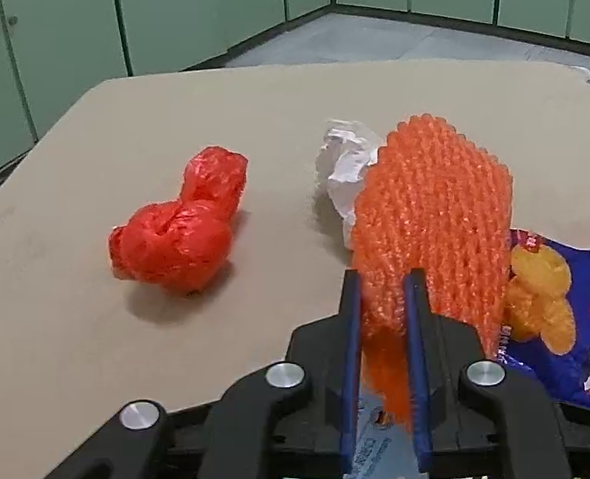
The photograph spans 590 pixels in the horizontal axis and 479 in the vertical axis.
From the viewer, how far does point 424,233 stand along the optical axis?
138 mm

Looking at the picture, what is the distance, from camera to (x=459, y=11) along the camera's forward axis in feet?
6.453

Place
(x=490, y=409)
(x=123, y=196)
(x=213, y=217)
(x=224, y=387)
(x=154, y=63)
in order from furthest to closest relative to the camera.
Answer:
(x=154, y=63)
(x=123, y=196)
(x=213, y=217)
(x=224, y=387)
(x=490, y=409)

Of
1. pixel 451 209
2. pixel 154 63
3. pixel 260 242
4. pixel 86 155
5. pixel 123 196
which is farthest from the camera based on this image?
pixel 154 63

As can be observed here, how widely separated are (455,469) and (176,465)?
4.6cm

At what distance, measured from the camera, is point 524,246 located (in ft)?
0.618

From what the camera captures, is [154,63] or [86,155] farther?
[154,63]

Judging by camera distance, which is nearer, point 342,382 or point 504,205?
point 342,382

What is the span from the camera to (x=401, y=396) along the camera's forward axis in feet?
0.397

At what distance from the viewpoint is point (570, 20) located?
5.468 ft

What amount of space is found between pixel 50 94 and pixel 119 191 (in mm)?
1276

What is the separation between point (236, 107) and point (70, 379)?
0.912ft

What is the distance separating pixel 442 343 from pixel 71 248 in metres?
0.256

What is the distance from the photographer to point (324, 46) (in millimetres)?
1947

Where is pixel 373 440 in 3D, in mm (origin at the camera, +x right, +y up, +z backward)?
(24, -71, -153)

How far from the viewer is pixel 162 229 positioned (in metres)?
0.224

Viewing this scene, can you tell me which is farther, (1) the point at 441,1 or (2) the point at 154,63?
(1) the point at 441,1

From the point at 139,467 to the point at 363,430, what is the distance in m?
0.107

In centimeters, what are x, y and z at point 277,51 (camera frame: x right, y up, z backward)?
(-9.6, 81.6, -196.7)

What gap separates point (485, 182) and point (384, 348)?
0.080 metres

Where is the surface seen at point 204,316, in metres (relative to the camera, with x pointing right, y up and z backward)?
(-0.046, -0.039, -0.233)

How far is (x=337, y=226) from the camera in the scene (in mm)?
273

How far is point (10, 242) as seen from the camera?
0.944 ft
